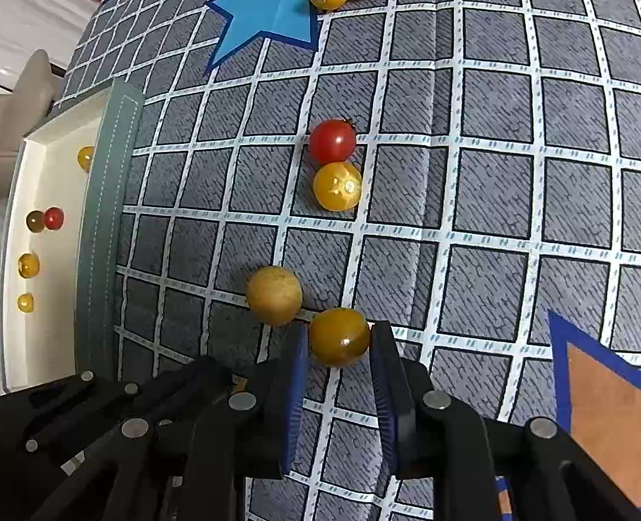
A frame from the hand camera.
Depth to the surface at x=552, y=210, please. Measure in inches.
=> 5.0 in.
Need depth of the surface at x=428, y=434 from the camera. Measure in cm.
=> 7.3 cm.
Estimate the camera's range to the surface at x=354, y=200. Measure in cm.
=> 15.4 cm.
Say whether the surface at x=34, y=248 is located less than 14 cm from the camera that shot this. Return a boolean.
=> False
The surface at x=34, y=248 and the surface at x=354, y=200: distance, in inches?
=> 13.9 in.
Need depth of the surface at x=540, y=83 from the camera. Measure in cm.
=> 13.0 cm.
